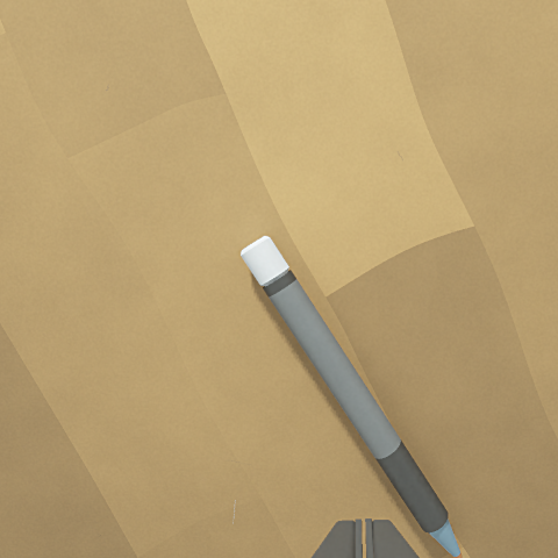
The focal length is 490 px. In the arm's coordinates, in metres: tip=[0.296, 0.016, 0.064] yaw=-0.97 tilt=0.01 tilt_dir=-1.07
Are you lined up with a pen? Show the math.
Pen: pixel (349, 390)
Going straight down, the gripper lands at: (359, 427)
Error right in the image ≈ -0.002 m
Error up in the image ≈ 0.013 m
Image right, in the arm's axes = (cos(yaw), sin(yaw)) = (cos(-0.97), sin(-0.97)) = (0.565, -0.825)
Image up, in the arm's axes = (-sin(yaw), cos(yaw)) = (0.825, 0.565)
Move = error right × image right + error up × image up = -0.002 × (0.565, -0.825) + 0.013 × (0.825, 0.565) = (0.010, 0.009) m
New position = tip + move = (0.296, 0.016) + (0.010, 0.009) = (0.306, 0.025) m
Distance to move = √(0.010² + 0.009²) = 0.013 m
Lined up (within 0.02 m)? 0.013 < 0.02, so yes
